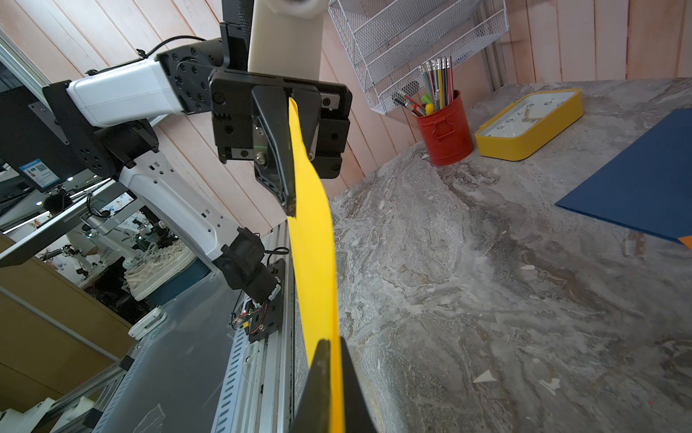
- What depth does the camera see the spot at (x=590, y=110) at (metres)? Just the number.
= 0.441
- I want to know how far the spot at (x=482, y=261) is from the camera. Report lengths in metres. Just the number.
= 0.335
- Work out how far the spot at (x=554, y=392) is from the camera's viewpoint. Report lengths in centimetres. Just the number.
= 21.5
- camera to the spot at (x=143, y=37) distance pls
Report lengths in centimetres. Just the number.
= 54.8
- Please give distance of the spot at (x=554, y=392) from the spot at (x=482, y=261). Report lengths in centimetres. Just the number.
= 14.6
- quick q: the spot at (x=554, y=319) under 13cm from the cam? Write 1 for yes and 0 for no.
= 0
